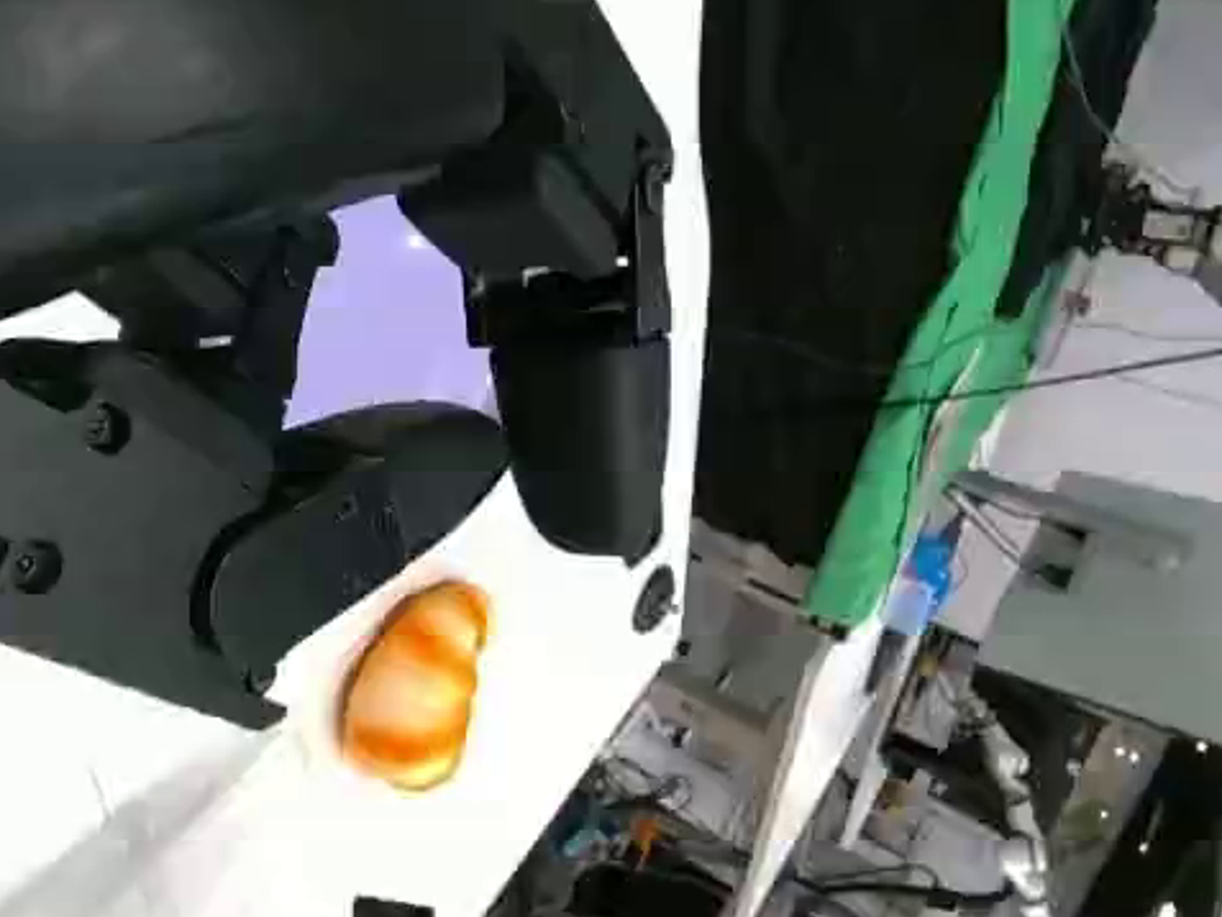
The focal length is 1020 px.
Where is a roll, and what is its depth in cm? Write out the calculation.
Position in the image: (411, 677)
Edge pixels: (392, 785), (427, 588)
Size in the image = sqrt((427 - 392)^2 + (785 - 588)^2) = 200 px
Real size: about 9.1 cm
Distance from the camera = focal length * real size / size in the image = 1020 * 9.1 / 200 = 46.4 cm
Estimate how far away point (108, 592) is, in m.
0.08
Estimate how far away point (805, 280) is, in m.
0.94
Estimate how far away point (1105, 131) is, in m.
1.10
